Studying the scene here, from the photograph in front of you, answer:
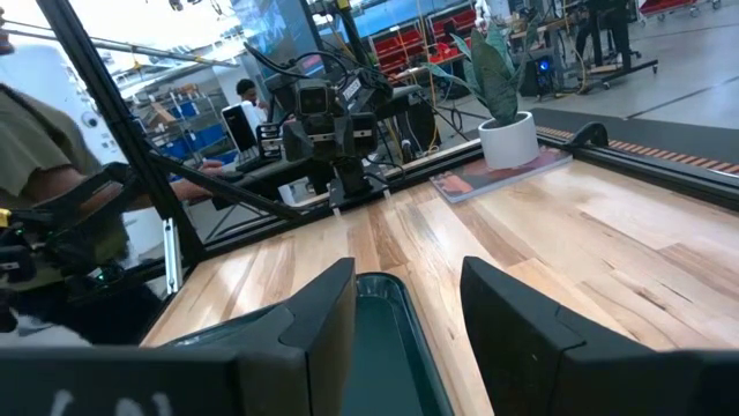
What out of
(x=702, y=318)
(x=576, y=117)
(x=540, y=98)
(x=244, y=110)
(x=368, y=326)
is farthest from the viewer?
(x=540, y=98)

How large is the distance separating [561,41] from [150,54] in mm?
4866

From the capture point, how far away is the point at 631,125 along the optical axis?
2.999 m

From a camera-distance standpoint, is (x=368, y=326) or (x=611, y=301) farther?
(x=368, y=326)

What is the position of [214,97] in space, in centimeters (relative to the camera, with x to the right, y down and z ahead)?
(-191.7, -137.3, 446.6)

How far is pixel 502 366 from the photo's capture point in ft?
0.256

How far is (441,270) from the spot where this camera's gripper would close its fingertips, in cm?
35.2

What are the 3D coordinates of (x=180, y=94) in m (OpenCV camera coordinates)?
(-2.257, -1.377, 4.342)

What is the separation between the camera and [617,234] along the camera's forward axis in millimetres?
400

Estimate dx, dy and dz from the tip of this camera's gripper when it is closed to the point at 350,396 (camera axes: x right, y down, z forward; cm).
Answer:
(-3.1, 13.7, 20.7)

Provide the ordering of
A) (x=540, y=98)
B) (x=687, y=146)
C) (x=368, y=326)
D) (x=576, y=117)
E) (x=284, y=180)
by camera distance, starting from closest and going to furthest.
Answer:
(x=368, y=326) < (x=284, y=180) < (x=687, y=146) < (x=576, y=117) < (x=540, y=98)

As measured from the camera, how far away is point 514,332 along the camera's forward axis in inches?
2.84

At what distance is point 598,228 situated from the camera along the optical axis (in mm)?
422

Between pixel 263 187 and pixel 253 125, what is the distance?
86.6 cm

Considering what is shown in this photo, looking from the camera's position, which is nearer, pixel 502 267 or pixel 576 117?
pixel 502 267

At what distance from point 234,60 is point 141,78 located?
1033 mm

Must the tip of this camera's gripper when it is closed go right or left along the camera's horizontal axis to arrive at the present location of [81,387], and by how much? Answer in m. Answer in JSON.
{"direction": "left", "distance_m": 0.038}

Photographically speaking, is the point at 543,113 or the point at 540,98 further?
the point at 540,98

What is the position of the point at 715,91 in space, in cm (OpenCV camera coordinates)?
(277.4, -98.2, 302.7)

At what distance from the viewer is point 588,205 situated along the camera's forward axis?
0.473 m

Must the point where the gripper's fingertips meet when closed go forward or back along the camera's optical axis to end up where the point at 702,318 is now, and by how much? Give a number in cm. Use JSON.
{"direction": "forward", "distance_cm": 16.7}

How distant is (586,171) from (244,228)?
0.665 metres

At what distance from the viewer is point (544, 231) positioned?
0.452m

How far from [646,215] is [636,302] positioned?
0.491ft

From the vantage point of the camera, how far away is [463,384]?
0.961 feet

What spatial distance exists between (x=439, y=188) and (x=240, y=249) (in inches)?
16.39

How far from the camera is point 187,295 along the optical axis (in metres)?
0.634
